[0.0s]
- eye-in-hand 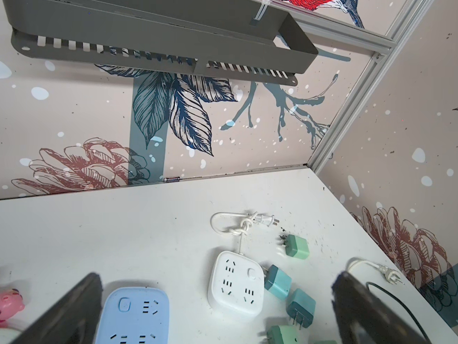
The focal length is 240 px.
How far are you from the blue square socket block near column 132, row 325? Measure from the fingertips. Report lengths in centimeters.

Approximately 33.4 centimeters.

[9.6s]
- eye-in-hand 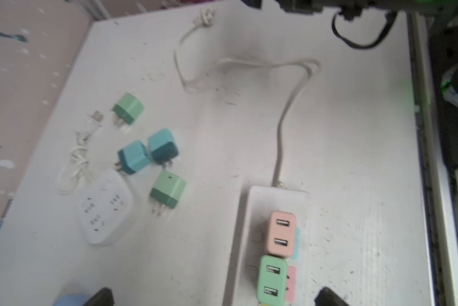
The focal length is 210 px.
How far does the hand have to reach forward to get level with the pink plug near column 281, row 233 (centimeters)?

Approximately 9.9 centimeters.

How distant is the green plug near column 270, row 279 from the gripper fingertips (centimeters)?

Approximately 12.2 centimeters.

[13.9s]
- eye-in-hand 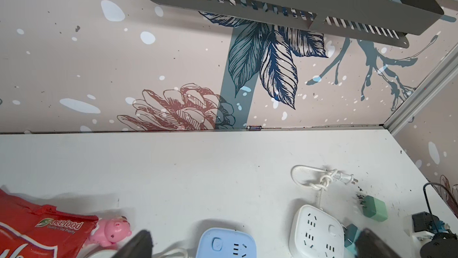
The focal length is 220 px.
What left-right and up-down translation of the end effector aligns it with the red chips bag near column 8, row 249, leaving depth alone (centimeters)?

31.2 centimeters to the left / 18.2 centimeters down.

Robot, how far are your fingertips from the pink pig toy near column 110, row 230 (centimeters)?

Approximately 33.6 centimeters.

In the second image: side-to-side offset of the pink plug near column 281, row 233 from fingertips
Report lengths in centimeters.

7.0 centimeters to the right.

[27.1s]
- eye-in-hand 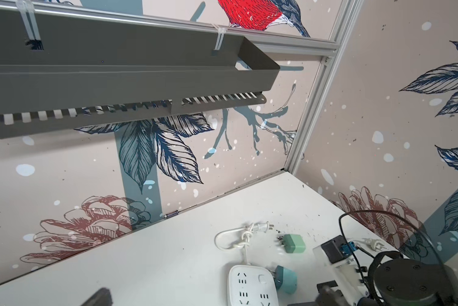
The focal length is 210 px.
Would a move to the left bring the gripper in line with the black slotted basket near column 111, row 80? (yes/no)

Yes.

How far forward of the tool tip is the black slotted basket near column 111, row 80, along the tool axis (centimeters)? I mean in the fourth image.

Approximately 17.5 centimeters.

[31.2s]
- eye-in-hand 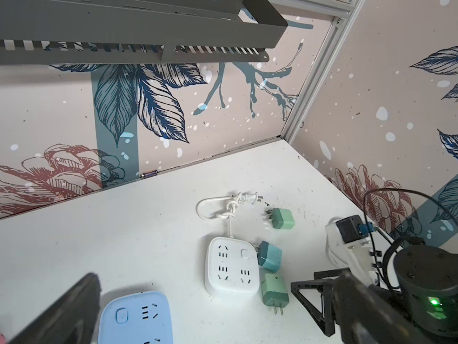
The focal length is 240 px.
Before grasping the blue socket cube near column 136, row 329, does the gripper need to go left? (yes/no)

Yes.

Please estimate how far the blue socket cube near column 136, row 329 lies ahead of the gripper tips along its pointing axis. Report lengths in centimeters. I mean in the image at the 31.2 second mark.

Approximately 13.1 centimeters.

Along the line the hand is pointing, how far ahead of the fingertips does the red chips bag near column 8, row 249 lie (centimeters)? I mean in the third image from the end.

Approximately 12.0 centimeters.

